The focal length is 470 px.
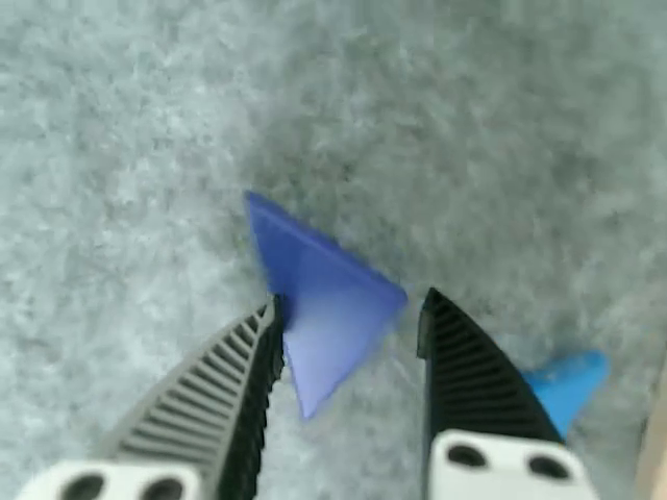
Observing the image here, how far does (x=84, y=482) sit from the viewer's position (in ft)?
0.231

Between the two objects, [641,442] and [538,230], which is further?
[641,442]

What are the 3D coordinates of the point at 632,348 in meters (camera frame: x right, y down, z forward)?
(0.089, 0.030, 0.137)

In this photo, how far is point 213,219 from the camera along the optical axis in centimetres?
11.8

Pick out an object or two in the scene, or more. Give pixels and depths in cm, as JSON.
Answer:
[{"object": "dark blue triangle", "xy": [318, 303], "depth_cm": 11.5}, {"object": "light blue triangle", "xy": [563, 379], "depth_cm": 13.2}]

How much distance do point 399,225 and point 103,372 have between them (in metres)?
0.090

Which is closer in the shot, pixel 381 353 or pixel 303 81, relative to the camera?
pixel 303 81

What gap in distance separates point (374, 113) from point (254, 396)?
6.9 centimetres

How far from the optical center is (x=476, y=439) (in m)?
0.076

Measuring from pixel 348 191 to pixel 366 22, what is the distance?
3.8 cm

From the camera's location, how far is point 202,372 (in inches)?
3.76

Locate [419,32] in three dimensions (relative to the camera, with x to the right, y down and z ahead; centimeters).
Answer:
(2.2, -4.8, 10.8)

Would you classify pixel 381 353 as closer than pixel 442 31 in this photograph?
No

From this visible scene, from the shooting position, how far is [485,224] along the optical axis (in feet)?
0.399

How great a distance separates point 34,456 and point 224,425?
0.095m

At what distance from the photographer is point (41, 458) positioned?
14.1 cm

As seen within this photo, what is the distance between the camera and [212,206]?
117 millimetres

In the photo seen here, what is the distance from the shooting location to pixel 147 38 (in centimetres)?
10.6
